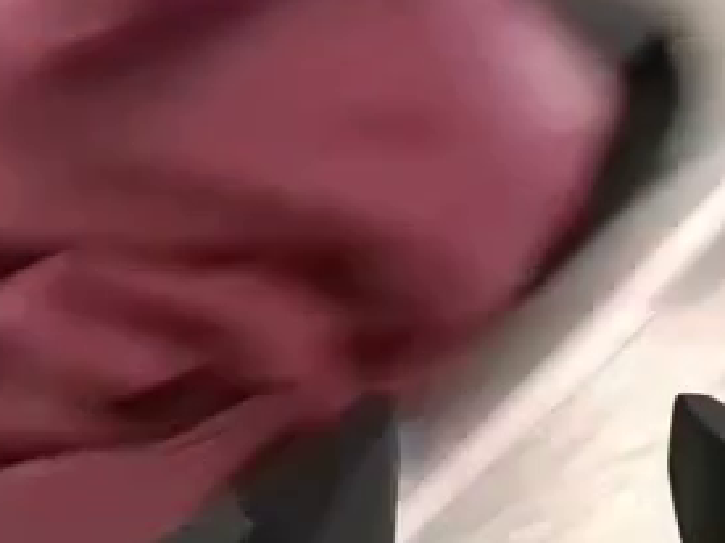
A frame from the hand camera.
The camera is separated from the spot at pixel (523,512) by 36.1 cm.
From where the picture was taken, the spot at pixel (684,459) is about 9.6 cm away.
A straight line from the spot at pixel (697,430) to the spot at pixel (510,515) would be 28.4 cm long.
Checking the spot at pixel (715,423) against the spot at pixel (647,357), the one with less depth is the spot at pixel (715,423).
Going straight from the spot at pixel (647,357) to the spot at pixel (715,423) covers 31.2 cm.
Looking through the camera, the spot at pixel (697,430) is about 9.1 cm away.
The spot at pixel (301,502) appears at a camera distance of 7.6 cm.
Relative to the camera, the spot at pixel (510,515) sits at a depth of 36.0 cm.
